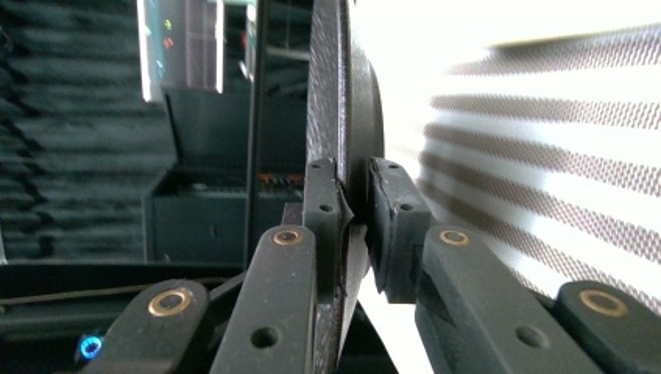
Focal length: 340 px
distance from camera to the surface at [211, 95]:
72.6 in
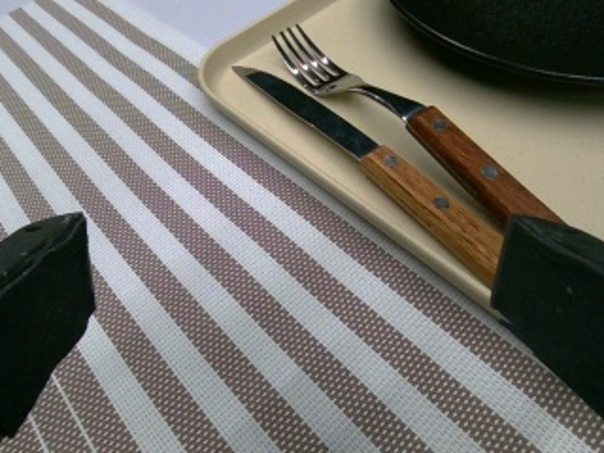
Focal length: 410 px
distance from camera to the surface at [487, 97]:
8.3 in
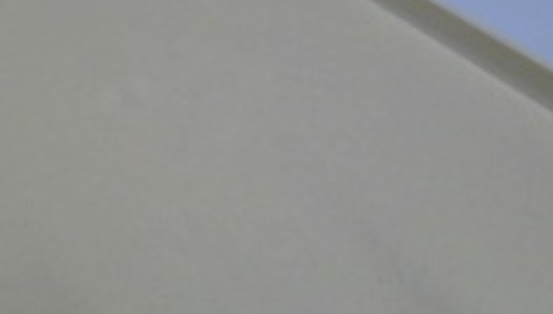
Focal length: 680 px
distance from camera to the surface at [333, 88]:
10.3 in
